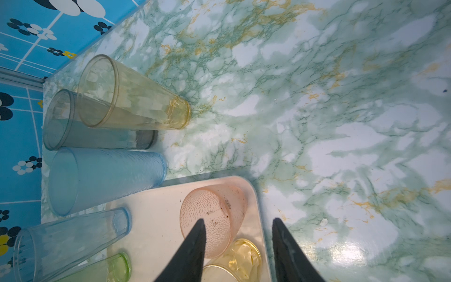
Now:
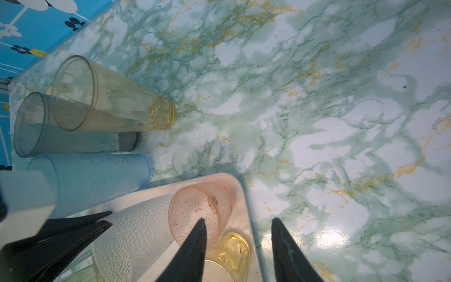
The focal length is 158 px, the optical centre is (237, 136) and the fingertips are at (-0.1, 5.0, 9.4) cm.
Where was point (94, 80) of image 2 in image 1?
[116, 78]
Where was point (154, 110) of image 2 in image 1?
[170, 110]
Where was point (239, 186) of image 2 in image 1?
[253, 190]
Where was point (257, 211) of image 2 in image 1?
[270, 219]
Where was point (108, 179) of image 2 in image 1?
[124, 175]
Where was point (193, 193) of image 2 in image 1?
[205, 195]
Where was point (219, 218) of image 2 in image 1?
[231, 223]
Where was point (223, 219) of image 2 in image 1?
[235, 225]
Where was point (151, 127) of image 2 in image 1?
[167, 126]
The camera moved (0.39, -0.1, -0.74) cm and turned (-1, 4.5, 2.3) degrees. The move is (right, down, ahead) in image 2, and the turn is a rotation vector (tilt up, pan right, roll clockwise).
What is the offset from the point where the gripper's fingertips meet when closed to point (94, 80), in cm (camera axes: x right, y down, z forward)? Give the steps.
Match in image 1: (116, 78)
Lens distortion: small
Without the rotation = (116, 78) rotated by (1, -4.5, -2.3) degrees = (92, 76)
Parallax in y = 76 - 80 = -4 px, too small to triangulate
Depth by eye ~ 17.5 cm
Right of the camera ~ -16.0 cm
Down from the camera ~ -5.9 cm
Offset = (right, down, depth) - fingertips = (-16.0, -5.9, 17.5) - (-0.1, 5.0, 9.4) = (-15.9, -10.9, 8.1) cm
Between the fingers? no
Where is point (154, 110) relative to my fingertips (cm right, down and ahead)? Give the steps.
Match in image 1: (170, 110)
Lens distortion: small
Without the rotation = (170, 110) rotated by (1, -4.5, -2.3) degrees = (153, 109)
Parallax in x = 153 - 154 = -1 px, too small to triangulate
Depth by eye ~ 25.5 cm
Right of the camera ~ -13.6 cm
Down from the camera ~ -4.0 cm
Offset = (right, down, depth) - fingertips = (-13.6, -4.0, 25.5) - (-0.1, 5.0, 9.4) = (-13.5, -9.0, 16.1) cm
Between the fingers? no
